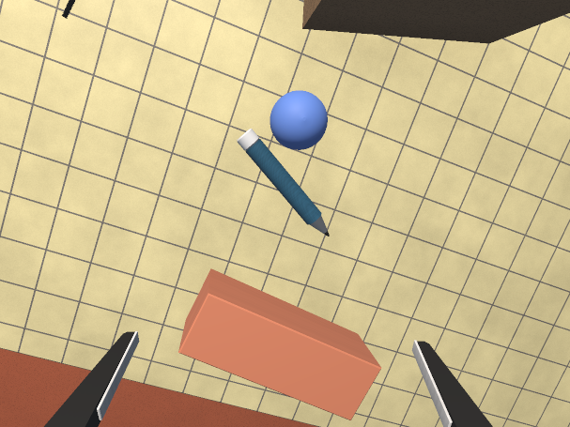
Comparing distances from the fingertips to the block seen at (x=278, y=345) and to the marker, the shorter one belongs to the block.
To center the ball on the tool axis, the gripper moves 0.01 metres to the right and 0.05 metres up.
Lining up the fingers on the spot at (x=18, y=88) means moving them 0.19 metres to the left and 0.07 metres up.
The side offset from the fingertips to the spot at (x=63, y=311) works out to 0.18 metres to the left.
The sideways correction needed to align the end effector with the spot at (x=344, y=37) is 0.05 metres to the right.
